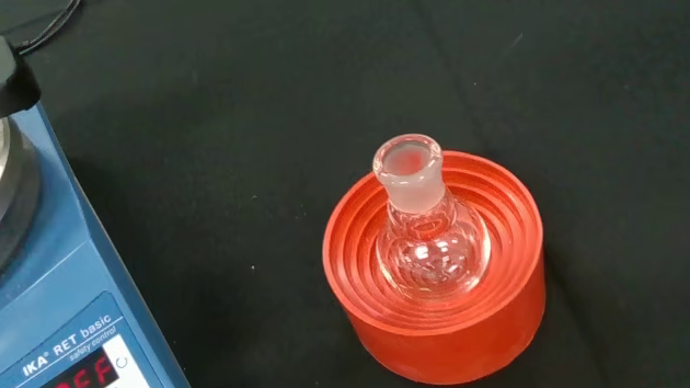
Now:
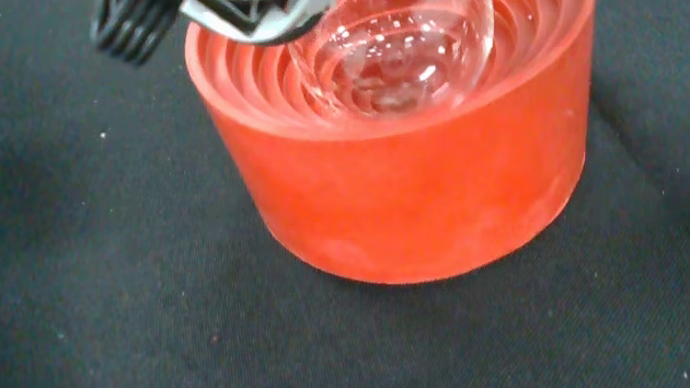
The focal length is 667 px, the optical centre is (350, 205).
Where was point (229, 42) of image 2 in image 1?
[344, 250]
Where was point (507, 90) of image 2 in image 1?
[493, 311]
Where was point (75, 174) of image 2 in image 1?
[241, 297]
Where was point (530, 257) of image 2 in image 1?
[511, 371]
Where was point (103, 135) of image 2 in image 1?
[253, 267]
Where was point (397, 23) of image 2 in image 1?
[437, 251]
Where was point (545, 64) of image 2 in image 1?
[512, 295]
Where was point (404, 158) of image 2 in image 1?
[442, 341]
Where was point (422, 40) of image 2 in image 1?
[450, 260]
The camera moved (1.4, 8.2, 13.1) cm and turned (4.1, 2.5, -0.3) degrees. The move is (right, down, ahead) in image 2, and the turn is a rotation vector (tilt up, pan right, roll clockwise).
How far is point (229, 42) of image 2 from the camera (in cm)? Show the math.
In image 1: (344, 250)
Lens distortion: small
With the camera's turn undone = (344, 250) rotated by (-4.1, -2.5, 0.3) degrees = (314, 298)
Disparity in y = 298 - 42 = 256 px
Pixels from centre = 298 - 205 = 93 px
Depth = (focal length * move down - pixels from centre * move ahead) / disparity = (667 * 8.2 - 93 * 13.1) / 256 = (5469.4 - 1218.3) / 256 = 4251.1 / 256 = 16.6 cm
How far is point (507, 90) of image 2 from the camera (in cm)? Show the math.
In image 1: (493, 311)
Lens distortion: small
With the camera's turn undone = (493, 311) rotated by (-4.1, -2.5, 0.3) degrees = (464, 360)
Disparity in y = 360 - 90 = 270 px
Pixels from centre = 360 - 205 = 155 px
Depth = (focal length * move down - pixels from centre * move ahead) / disparity = (667 * 8.2 - 155 * 13.1) / 270 = (5469.4 - 2030.5) / 270 = 3438.9 / 270 = 12.7 cm
